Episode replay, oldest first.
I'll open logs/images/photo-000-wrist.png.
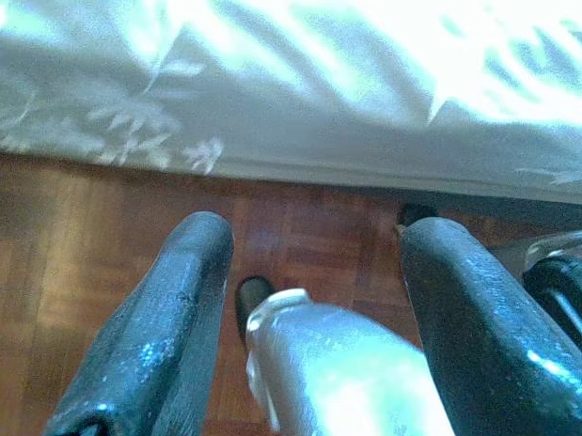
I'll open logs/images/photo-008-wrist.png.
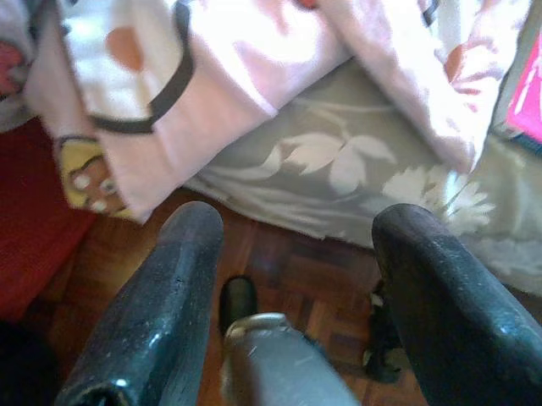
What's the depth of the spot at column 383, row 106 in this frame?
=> 9.0 in
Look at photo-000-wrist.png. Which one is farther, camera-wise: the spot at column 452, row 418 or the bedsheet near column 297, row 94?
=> The bedsheet near column 297, row 94
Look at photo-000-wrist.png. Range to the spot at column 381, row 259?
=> 26.9 in
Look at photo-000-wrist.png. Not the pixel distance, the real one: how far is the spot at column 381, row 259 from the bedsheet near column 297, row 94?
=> 19.9 in
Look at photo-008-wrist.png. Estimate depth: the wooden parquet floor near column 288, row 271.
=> 26.7 in
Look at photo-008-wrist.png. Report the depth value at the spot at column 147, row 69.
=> 7.8 in
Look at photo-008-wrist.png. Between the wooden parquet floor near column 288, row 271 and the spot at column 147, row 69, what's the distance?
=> 21.1 in
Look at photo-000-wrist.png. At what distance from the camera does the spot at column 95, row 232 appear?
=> 24.3 in
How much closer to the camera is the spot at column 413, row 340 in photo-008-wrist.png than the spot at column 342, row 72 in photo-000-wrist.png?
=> 5.6 in
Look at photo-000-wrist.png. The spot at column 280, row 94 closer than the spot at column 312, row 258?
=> Yes
